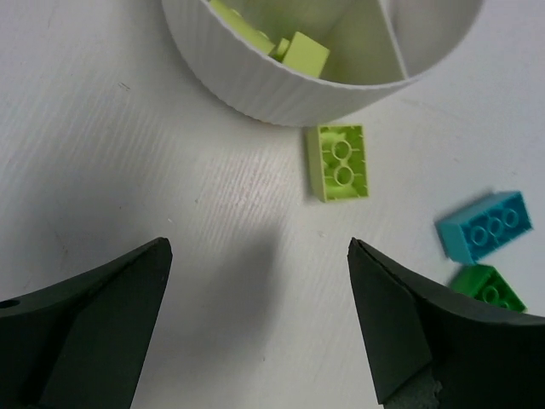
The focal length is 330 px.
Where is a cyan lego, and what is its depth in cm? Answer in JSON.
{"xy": [481, 227], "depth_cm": 23.9}
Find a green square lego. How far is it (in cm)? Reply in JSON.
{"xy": [335, 148], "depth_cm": 21.7}
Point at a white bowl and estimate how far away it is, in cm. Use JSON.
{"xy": [385, 44], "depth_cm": 13.7}
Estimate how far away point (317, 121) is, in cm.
18.4
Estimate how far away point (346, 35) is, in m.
0.16
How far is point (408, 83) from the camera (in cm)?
13.7
